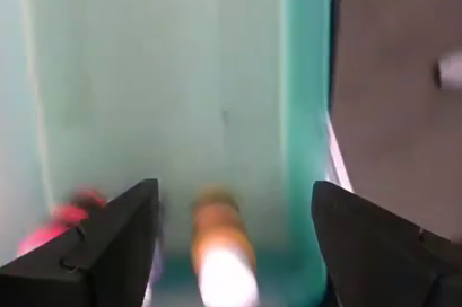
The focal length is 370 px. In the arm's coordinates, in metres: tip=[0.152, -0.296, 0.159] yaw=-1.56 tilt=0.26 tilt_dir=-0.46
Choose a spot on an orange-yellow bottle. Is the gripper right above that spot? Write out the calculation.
Orange-yellow bottle: at (219, 252)
Spot straight below the gripper: (190, 138)
Offset right in the image ≈ 0.007 m
Offset up in the image ≈ -0.050 m
Image right, in the arm's axes = (cos(yaw), sin(yaw)) = (cos(-1.56), sin(-1.56)) = (0.011, -1.000)
Image up, in the arm's axes = (-sin(yaw), cos(yaw)) = (1.000, 0.011)
Move = offset right * image right + offset up * image up = 0.007 * (0.011, -1.000) + (-0.050) * (1.000, 0.011) = (-0.050, -0.008) m
Target = tip + move = (0.152, -0.296) + (-0.050, -0.008) = (0.102, -0.304) m
Distance to move = sqrt((-0.050)^2 + (-0.008)^2) = 0.051 m
Lined up (within 0.02 m)? 0.051 >= 0.02, so no
